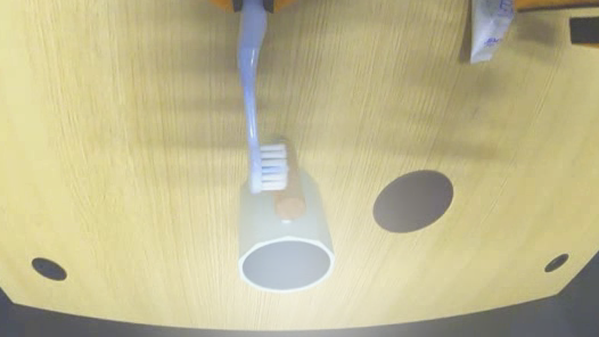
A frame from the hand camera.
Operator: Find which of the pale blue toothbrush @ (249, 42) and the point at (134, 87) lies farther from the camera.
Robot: the point at (134, 87)
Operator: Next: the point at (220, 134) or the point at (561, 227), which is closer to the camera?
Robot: the point at (220, 134)
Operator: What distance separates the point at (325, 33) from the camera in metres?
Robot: approximately 0.273 m
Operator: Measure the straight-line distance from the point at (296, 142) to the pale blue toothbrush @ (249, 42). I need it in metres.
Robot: approximately 0.195 m
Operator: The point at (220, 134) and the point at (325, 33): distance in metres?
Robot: approximately 0.137 m
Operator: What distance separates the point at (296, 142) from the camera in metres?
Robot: approximately 0.338 m
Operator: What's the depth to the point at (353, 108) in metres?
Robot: approximately 0.321 m
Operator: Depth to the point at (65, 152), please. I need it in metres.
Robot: approximately 0.314 m
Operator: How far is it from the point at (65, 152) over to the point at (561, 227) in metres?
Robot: approximately 0.722 m
